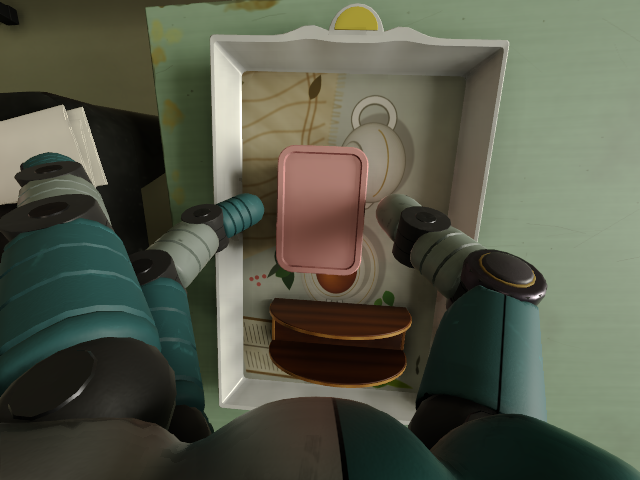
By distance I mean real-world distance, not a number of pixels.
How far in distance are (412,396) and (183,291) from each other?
0.271 meters

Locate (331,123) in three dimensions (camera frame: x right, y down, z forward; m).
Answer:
(0.011, -0.109, 0.238)

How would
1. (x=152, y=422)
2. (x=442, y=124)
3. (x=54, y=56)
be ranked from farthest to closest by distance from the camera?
(x=54, y=56) → (x=442, y=124) → (x=152, y=422)

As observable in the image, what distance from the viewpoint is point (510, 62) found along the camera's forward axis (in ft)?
0.732

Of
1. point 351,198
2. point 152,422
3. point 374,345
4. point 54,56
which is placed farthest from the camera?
point 54,56

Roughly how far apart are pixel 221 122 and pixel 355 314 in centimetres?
21.2

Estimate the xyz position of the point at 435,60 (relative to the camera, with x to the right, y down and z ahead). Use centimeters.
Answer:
(9.6, -14.9, 21.2)

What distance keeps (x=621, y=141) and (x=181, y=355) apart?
1.222 feet

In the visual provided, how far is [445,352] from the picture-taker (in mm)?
95

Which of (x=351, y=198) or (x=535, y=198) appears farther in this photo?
(x=535, y=198)

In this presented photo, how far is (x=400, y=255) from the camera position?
17.2cm

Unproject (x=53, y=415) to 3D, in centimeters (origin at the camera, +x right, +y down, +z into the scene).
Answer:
(-4.5, 2.9, 4.3)

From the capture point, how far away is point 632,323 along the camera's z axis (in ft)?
0.843

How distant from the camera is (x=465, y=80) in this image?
0.225 metres

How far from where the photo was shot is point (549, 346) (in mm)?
266

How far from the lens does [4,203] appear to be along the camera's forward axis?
0.224 m

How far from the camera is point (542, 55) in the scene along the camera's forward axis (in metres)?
0.221

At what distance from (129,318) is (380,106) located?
9.59 inches

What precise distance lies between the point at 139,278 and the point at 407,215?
0.152 metres

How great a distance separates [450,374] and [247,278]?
0.220 meters

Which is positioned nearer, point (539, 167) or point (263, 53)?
point (263, 53)

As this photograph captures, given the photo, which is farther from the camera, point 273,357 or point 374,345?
point 374,345

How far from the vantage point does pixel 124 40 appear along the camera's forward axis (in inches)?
26.25
